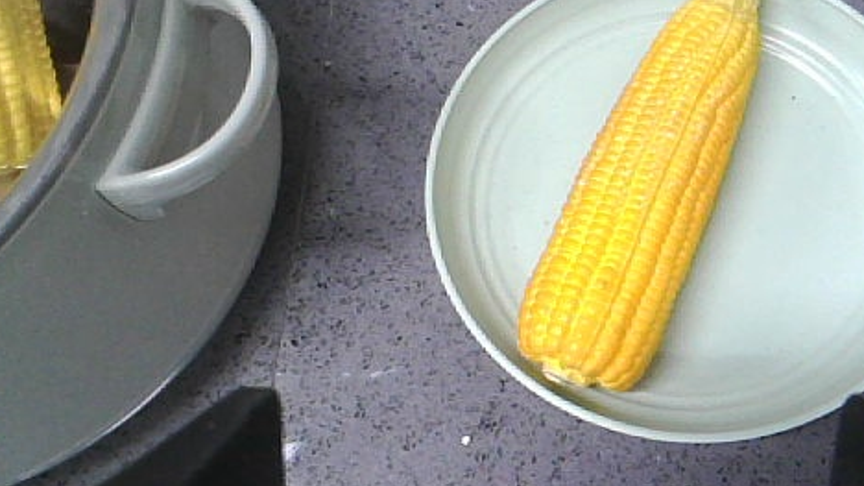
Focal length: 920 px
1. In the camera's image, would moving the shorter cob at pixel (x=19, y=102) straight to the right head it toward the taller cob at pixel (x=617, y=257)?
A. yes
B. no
A
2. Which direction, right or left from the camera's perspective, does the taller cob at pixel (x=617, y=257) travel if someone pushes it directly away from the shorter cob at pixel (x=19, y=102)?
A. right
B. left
A
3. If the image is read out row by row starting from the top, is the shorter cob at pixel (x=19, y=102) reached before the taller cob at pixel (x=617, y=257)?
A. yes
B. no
A
